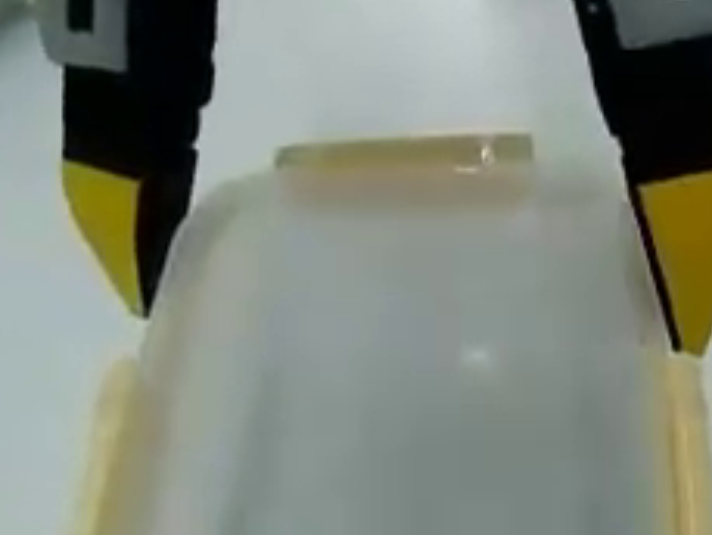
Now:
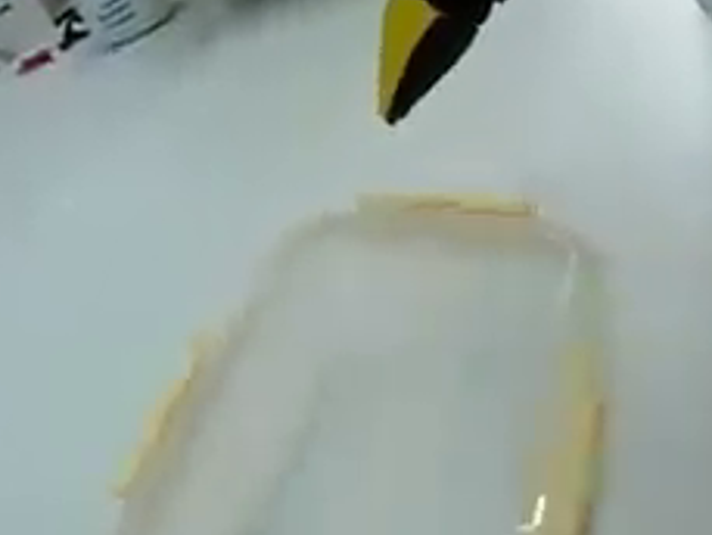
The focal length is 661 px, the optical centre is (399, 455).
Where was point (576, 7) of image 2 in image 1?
[303, 0]
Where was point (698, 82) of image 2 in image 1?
[492, 104]
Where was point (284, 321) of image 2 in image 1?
out of view
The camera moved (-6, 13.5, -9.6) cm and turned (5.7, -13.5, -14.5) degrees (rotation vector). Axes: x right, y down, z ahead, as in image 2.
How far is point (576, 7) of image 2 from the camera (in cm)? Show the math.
In image 1: (303, 0)
Lens distortion: too large to triangulate
Depth by eye ≈ 43.0 cm
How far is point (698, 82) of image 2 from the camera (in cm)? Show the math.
In image 1: (492, 104)
Lens distortion: too large to triangulate
Depth by eye ≈ 34.2 cm
